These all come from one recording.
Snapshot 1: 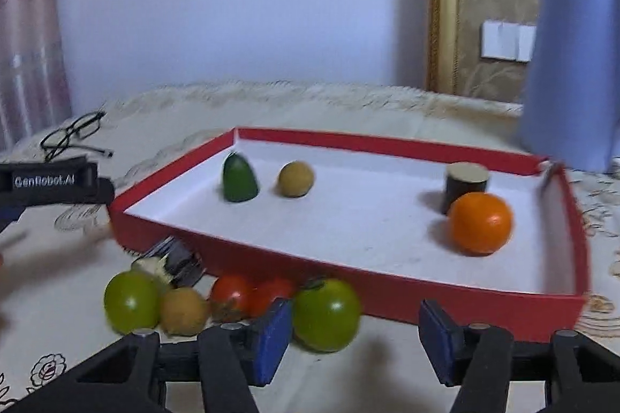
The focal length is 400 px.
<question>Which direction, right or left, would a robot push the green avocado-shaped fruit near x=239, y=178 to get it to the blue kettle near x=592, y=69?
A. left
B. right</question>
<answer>B.</answer>
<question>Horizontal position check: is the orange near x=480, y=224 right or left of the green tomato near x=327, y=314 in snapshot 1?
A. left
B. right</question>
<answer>B.</answer>
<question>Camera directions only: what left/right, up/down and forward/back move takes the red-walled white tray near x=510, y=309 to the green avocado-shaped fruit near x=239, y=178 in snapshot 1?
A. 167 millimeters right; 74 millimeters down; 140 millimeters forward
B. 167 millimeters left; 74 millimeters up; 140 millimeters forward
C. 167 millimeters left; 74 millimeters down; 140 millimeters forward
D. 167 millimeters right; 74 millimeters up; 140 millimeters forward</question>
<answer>B.</answer>
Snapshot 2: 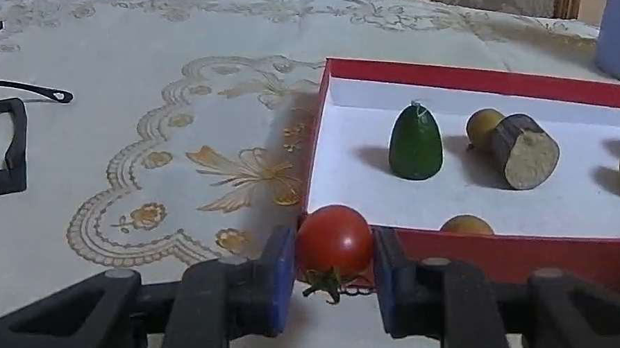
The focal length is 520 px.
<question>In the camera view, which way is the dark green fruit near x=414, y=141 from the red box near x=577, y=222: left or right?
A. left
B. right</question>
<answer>A.</answer>
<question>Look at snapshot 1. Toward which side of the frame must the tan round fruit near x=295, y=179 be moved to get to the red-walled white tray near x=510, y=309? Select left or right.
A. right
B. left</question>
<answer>A.</answer>
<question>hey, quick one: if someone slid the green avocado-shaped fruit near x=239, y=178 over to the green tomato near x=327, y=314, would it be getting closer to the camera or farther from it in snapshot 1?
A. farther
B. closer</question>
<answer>B.</answer>
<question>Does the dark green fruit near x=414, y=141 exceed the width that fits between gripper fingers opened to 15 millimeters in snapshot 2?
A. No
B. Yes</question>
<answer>B.</answer>
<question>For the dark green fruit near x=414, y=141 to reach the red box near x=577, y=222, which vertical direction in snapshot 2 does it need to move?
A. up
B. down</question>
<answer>B.</answer>
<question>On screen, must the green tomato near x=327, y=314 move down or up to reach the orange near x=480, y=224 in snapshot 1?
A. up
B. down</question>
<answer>A.</answer>
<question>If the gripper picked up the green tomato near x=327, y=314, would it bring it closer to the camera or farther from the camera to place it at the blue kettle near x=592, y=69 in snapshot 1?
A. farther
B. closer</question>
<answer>A.</answer>
